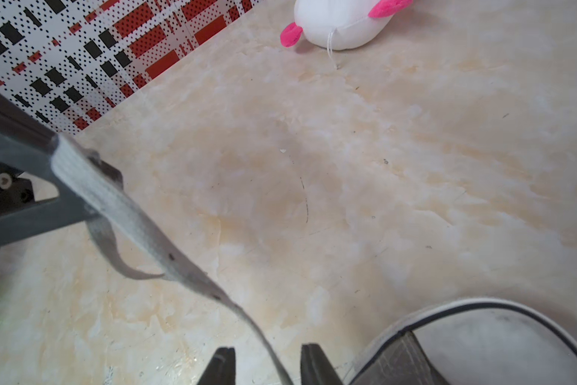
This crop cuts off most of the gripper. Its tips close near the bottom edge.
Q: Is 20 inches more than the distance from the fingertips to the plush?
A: yes
